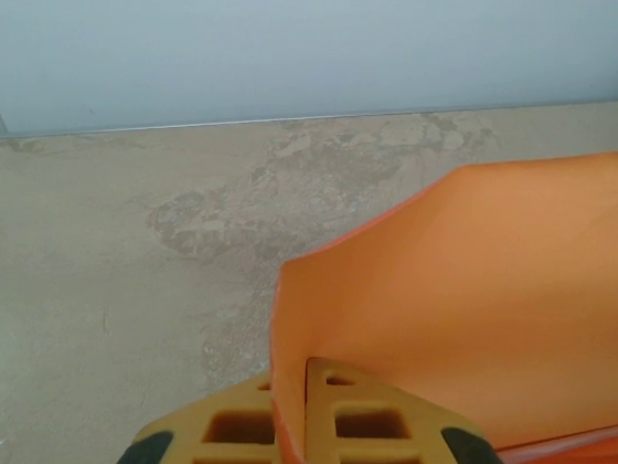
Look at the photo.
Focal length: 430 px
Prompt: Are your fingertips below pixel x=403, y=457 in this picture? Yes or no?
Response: No

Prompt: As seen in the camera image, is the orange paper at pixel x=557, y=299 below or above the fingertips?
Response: Above

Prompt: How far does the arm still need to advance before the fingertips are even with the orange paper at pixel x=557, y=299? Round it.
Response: ~4 cm

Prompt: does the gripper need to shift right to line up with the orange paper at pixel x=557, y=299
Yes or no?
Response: Yes

